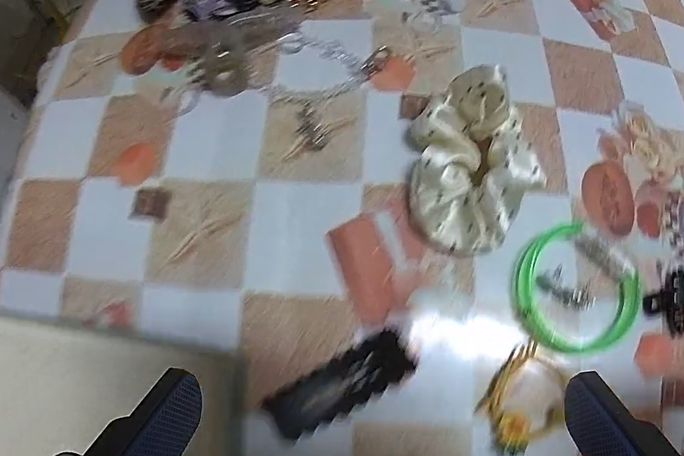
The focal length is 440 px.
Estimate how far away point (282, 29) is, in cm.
27.4
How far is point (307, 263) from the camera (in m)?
0.23
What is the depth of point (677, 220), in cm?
25.1
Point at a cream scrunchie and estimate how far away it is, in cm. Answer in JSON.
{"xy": [464, 200], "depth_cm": 23.5}
